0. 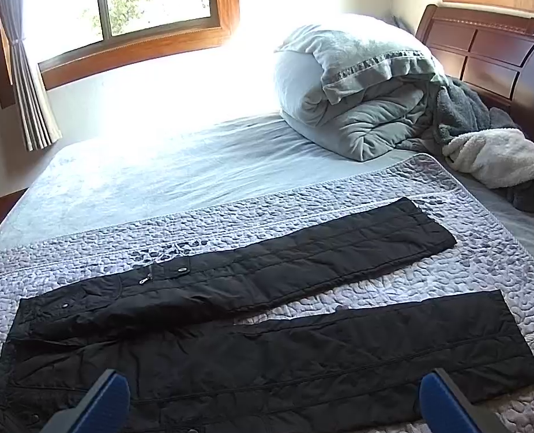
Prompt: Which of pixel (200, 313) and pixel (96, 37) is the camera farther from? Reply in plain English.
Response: I think pixel (96, 37).

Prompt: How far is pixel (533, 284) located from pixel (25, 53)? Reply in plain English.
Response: Close to 2.51 metres.

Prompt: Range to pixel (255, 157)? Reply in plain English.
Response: 1.23 metres from the camera.

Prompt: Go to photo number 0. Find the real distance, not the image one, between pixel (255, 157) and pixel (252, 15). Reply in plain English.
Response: My estimate is 1.30 metres.

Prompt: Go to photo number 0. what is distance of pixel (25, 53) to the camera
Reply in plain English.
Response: That's 1.60 metres.

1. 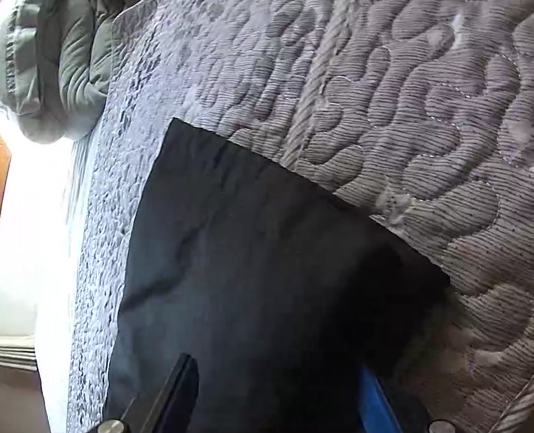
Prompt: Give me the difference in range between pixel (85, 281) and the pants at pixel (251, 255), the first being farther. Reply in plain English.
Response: 0.49 metres behind.

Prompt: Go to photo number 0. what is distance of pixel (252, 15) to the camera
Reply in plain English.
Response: I'd estimate 1.97 metres.

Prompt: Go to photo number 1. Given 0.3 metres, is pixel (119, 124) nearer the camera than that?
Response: no

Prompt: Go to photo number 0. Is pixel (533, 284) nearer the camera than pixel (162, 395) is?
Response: no

